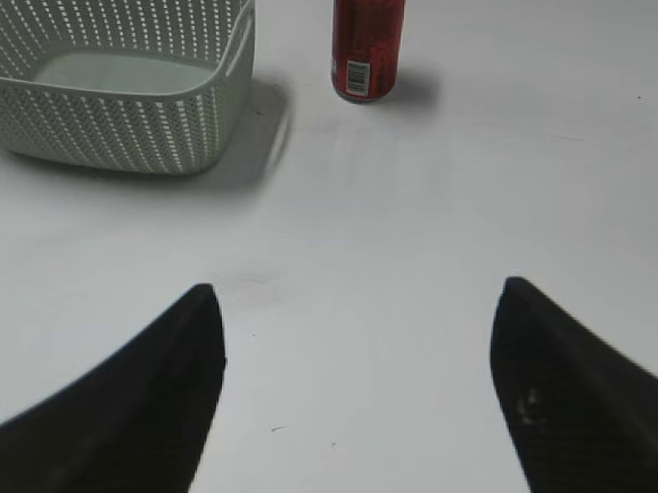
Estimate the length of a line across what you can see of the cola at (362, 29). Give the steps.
True size ≈ 5.2 cm
Edges: (332, 27), (400, 32)
Size in pixels = sqrt((400 - 332)^2 + (32 - 27)^2) = 68 px
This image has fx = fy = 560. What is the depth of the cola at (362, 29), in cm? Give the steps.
Distance = focal length * true size / size in pixels = 560 * 5.2 / 68 = 42.8 cm
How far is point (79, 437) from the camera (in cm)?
6.8
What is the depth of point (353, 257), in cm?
37.1
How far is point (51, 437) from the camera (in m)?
0.067
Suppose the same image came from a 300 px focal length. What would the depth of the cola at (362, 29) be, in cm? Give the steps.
Distance = focal length * true size / size in pixels = 300 * 5.2 / 68 = 22.9 cm
